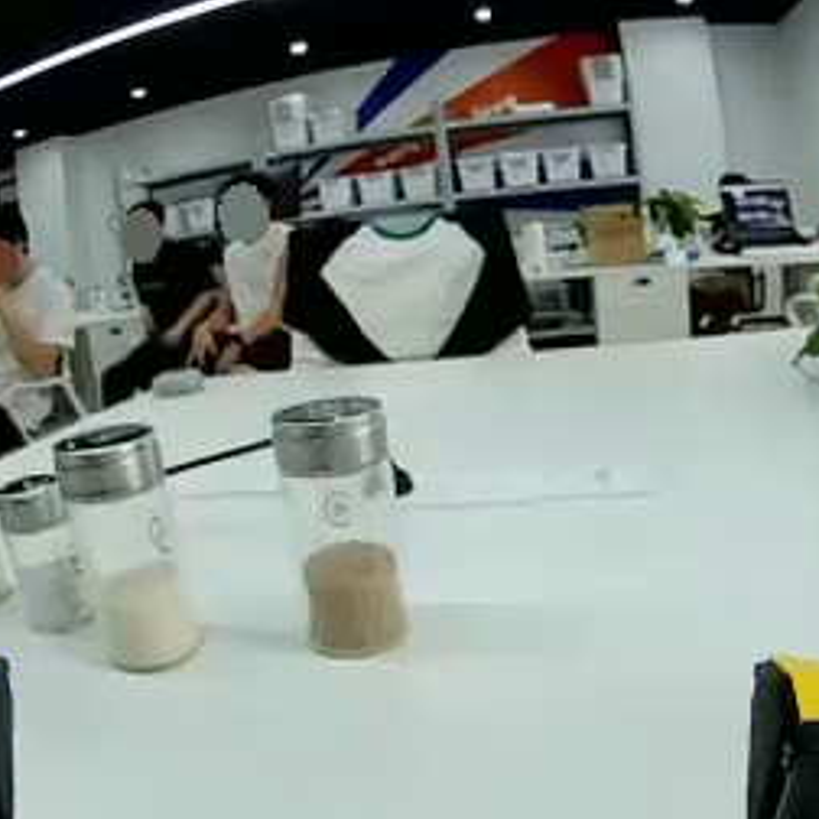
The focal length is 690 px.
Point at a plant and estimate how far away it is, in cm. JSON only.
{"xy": [671, 212], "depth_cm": 291.1}
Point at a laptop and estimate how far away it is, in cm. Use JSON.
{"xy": [752, 206], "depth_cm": 277.7}
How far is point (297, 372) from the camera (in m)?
1.18
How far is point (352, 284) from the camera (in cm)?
132.1
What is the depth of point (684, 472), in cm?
48.8
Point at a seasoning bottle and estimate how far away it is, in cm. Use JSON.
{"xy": [333, 456], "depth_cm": 30.3}
